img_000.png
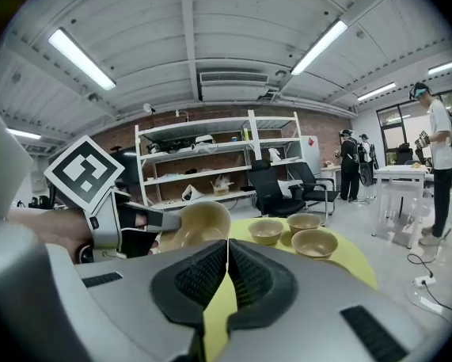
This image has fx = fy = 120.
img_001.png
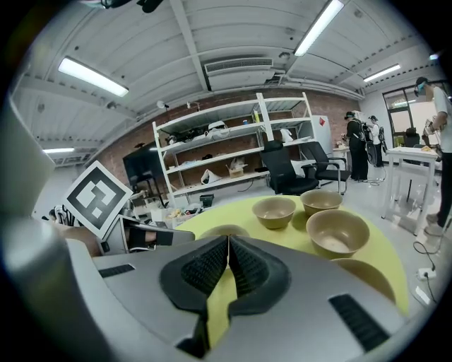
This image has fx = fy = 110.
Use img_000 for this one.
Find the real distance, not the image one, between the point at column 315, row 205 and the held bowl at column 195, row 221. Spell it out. Two hundred ninety-five centimetres
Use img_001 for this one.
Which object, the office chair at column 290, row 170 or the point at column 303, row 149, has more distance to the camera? The point at column 303, row 149
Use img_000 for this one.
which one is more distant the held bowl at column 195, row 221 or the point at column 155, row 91 The point at column 155, row 91
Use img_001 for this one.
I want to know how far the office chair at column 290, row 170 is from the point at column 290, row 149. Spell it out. One hundred fifteen centimetres
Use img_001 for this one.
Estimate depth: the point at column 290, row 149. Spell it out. Two hundred thirty-five centimetres
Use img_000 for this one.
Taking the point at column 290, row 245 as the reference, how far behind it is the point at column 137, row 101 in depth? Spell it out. One hundred eighty-one centimetres
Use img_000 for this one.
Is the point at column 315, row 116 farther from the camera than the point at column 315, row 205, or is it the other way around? The point at column 315, row 116
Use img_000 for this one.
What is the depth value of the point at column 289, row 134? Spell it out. Two hundred seventy-nine centimetres
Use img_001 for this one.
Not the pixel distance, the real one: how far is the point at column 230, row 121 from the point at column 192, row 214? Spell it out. Two hundred nine centimetres
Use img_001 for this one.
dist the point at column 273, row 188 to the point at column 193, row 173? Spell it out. One hundred eighty centimetres
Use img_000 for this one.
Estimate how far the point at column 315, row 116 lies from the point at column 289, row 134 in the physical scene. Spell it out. One hundred forty-two centimetres
